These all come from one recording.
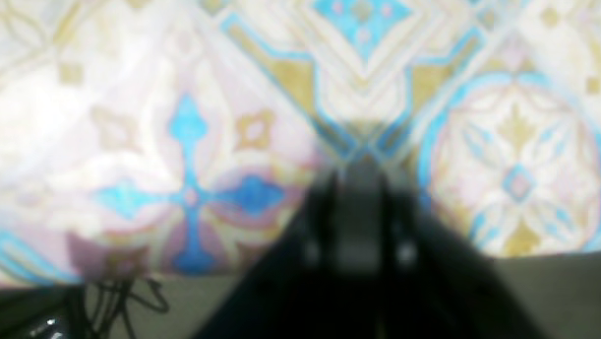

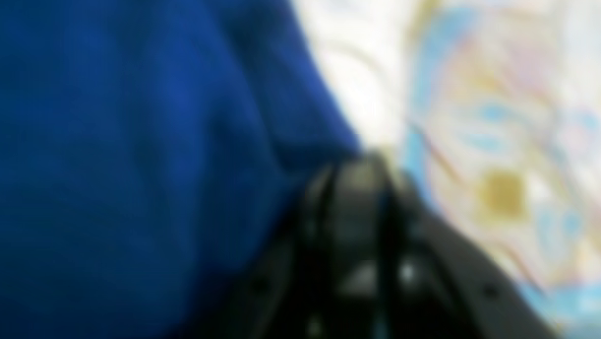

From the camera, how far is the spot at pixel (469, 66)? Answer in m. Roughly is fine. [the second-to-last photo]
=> 0.21 m
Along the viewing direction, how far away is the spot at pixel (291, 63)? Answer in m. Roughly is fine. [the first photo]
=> 0.20 m
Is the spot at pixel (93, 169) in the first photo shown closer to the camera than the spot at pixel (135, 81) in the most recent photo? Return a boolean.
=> False
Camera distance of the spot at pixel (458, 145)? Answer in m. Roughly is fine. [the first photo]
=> 0.21 m
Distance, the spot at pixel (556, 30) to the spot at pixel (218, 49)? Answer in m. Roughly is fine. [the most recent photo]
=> 0.08 m
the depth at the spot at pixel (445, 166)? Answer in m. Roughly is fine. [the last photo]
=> 0.14 m
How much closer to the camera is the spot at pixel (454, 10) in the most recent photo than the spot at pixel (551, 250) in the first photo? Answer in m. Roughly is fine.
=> 0.07 m
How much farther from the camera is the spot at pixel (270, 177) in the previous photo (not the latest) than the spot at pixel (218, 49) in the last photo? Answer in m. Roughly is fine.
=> 0.07 m
